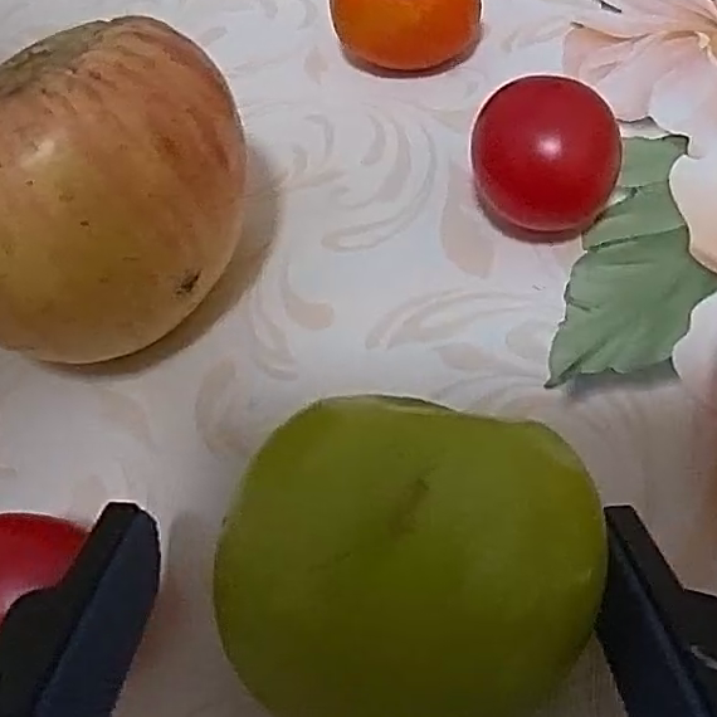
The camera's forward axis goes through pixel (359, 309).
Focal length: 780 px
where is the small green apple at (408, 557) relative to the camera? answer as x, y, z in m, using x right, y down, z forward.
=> 0.005, 0.025, 0.080
